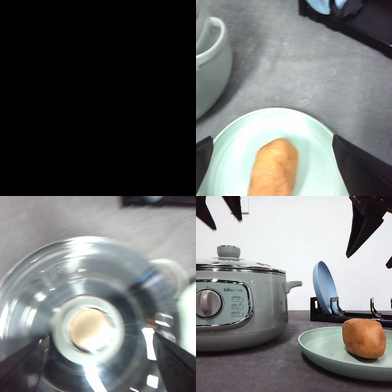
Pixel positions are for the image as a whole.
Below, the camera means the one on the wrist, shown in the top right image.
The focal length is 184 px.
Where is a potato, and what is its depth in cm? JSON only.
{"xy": [274, 167], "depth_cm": 20.7}
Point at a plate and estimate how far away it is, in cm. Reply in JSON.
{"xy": [314, 135], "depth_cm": 26.2}
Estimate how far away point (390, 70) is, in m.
0.301
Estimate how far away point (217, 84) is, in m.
0.283
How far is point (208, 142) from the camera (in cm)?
11.6
